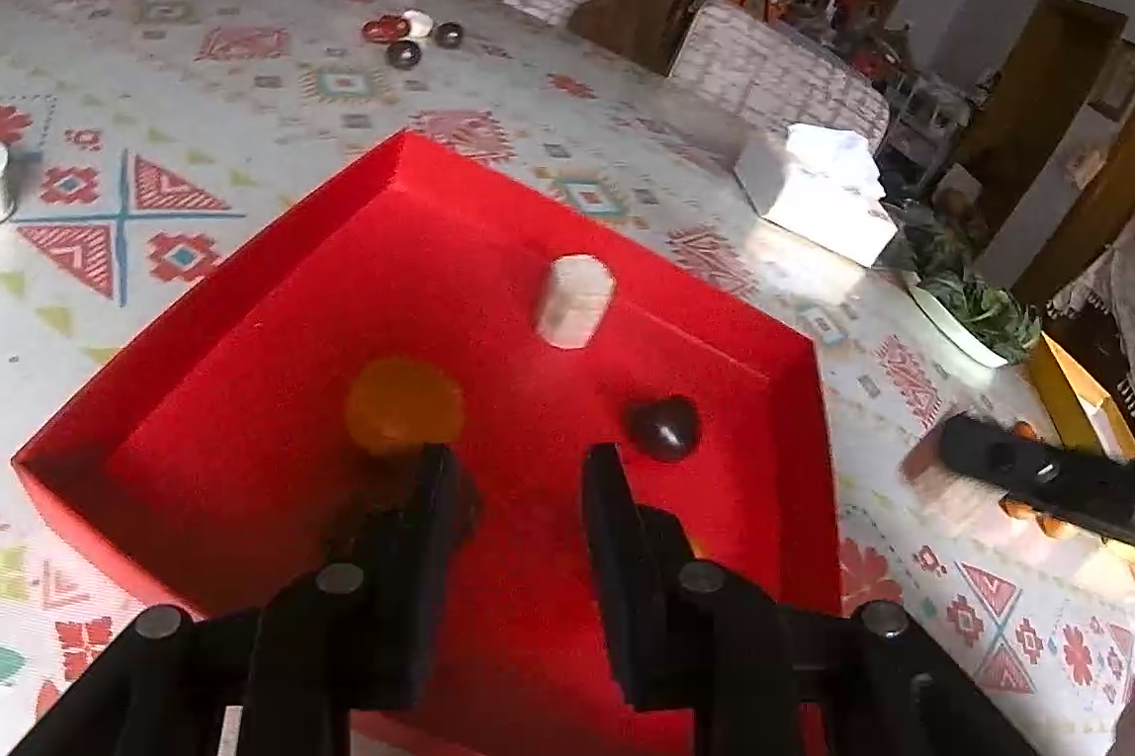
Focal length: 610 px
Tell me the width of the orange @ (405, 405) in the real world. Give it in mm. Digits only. 35
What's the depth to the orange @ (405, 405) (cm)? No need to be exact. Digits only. 17
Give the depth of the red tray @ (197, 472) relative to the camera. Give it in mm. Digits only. 153
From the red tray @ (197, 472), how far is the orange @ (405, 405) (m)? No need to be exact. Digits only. 0.07
